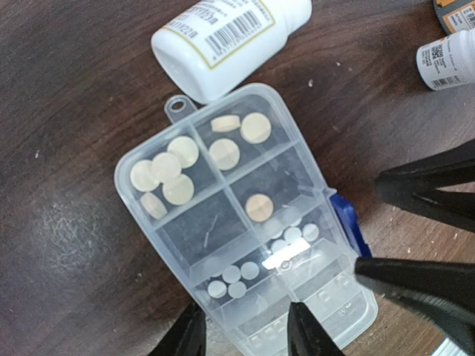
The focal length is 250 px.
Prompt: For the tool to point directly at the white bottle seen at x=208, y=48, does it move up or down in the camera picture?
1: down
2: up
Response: 2

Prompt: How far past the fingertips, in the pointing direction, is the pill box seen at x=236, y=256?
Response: 0.5 inches

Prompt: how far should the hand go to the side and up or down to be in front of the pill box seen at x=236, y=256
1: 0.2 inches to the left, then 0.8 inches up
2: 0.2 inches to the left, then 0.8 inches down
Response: 1

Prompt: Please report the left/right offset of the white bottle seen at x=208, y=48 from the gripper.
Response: 0.5 inches to the left

